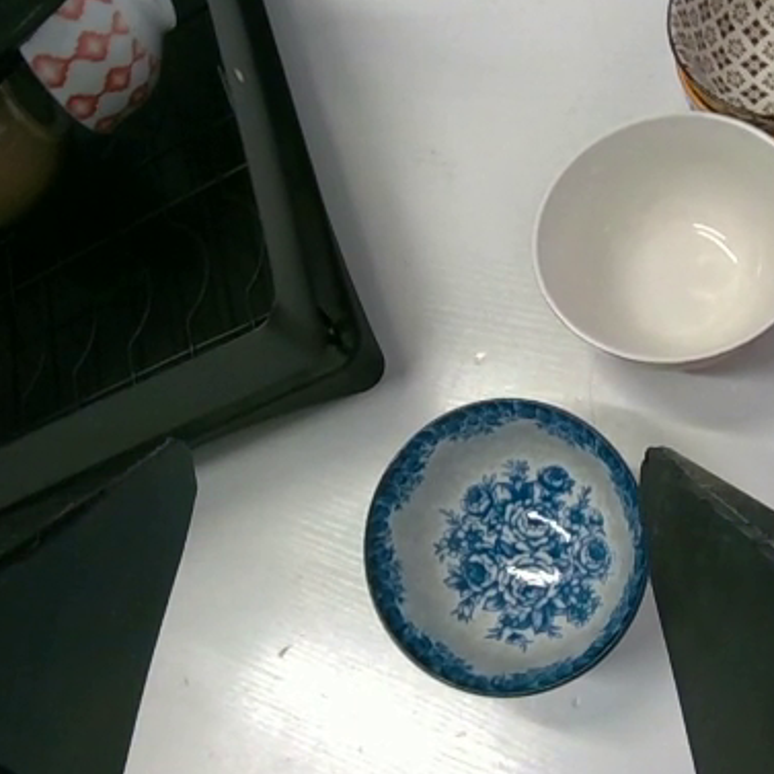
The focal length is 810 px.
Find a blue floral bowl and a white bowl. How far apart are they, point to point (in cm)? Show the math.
Blue floral bowl: at (501, 543), depth ~ 36.8 cm
White bowl: at (676, 239), depth ~ 38.6 cm
Offset across the image ~ 16.5 cm
Depth offset = 38.6 - 36.8 = 1.8 cm
Distance = sqrt(offset across the image**2 + depth offset**2) = sqrt(16.5**2 + 1.8**2) = 16.6 cm
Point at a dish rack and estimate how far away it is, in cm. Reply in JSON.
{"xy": [173, 294], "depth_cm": 46.1}
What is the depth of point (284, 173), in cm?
41.1
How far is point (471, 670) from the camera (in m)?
0.322
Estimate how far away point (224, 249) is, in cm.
45.8
